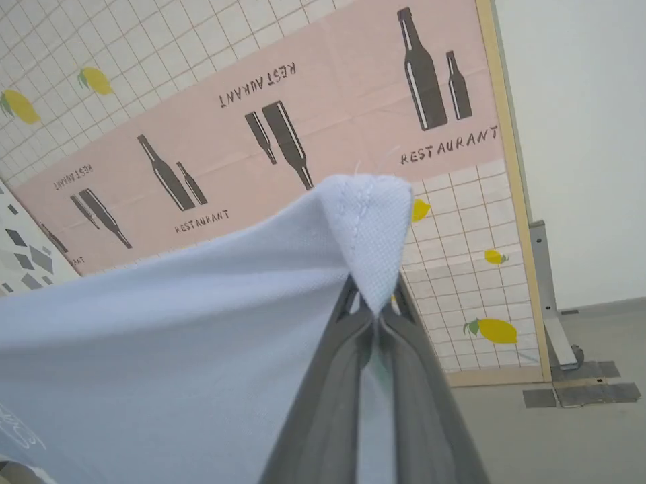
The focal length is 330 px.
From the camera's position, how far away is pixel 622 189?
0.65 metres

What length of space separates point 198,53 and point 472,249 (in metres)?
0.65

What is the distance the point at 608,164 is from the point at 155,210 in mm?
1059

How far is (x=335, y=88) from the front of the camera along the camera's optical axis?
581mm

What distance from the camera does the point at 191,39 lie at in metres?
0.62

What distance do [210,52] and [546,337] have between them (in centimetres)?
98.4

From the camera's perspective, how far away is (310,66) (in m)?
0.58

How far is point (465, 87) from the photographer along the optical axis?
0.51 m

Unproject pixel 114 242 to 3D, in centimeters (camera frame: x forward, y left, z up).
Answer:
(98.5, 57.8, -0.1)

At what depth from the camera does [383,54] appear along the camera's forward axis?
52.8 centimetres

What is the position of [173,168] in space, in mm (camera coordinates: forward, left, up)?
(783, 333, 166)

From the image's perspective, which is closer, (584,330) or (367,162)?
(367,162)

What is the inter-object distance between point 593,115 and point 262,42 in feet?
2.17

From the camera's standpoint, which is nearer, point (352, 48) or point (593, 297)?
point (352, 48)

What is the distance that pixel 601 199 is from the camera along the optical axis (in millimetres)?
675

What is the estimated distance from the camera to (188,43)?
0.62 meters

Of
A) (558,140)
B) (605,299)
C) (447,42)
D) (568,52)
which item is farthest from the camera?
(605,299)
